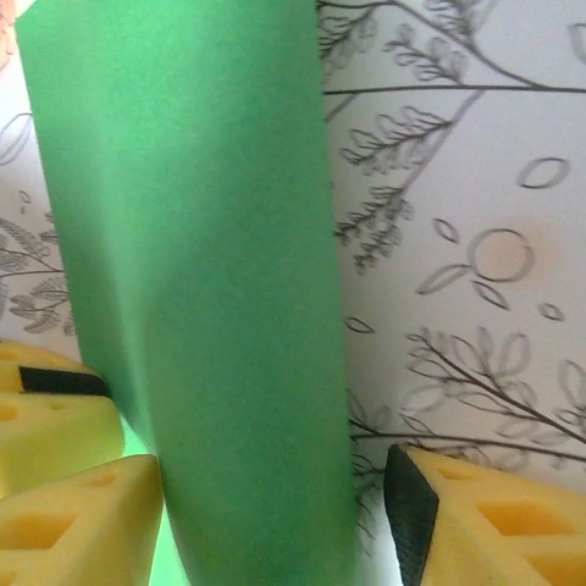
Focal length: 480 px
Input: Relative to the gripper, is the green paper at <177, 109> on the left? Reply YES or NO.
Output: YES
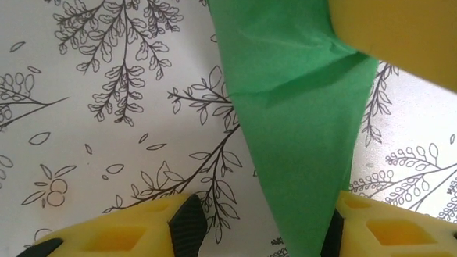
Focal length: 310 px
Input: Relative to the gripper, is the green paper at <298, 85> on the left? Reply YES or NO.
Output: NO
